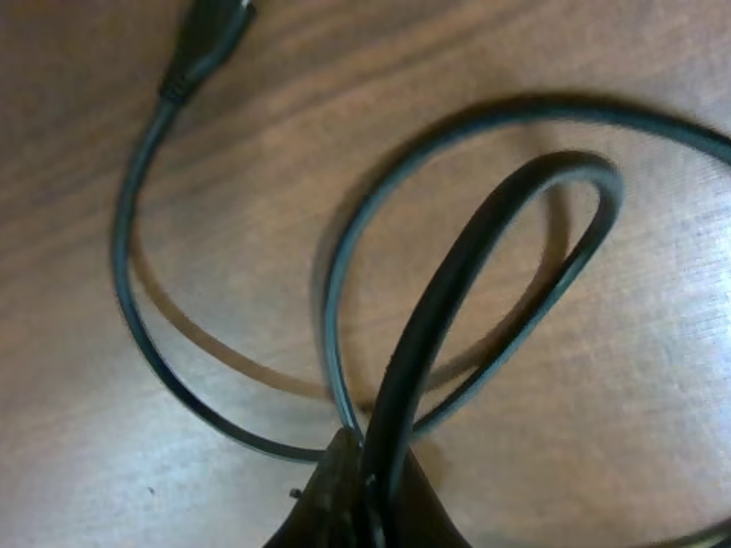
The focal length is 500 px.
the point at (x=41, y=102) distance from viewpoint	172 millimeters.
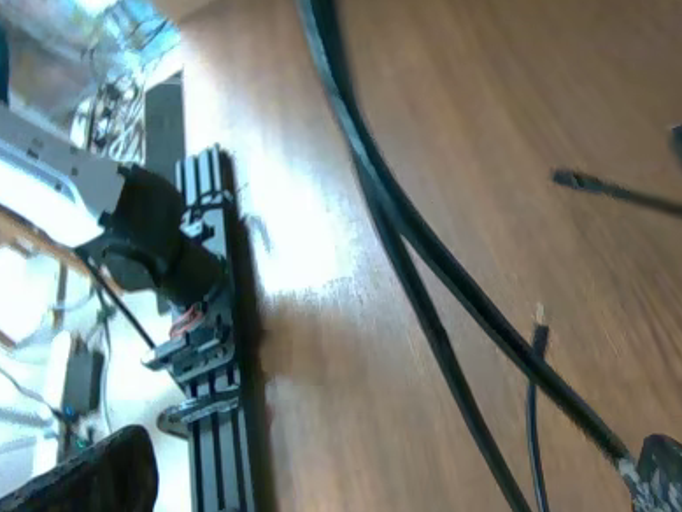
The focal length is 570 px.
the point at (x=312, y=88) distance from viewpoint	708 millimeters.
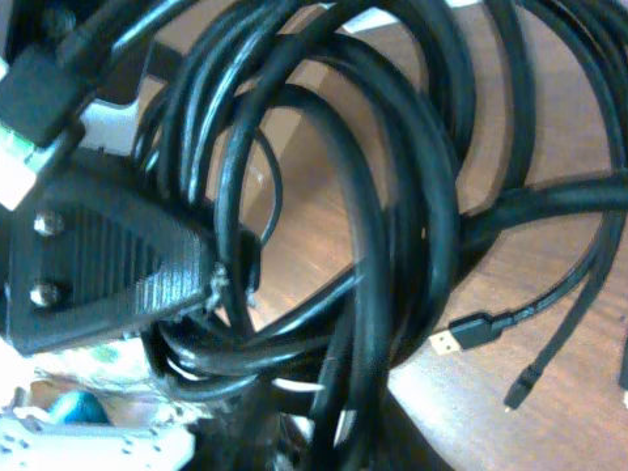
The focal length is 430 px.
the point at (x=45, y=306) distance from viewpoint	119 millimeters.
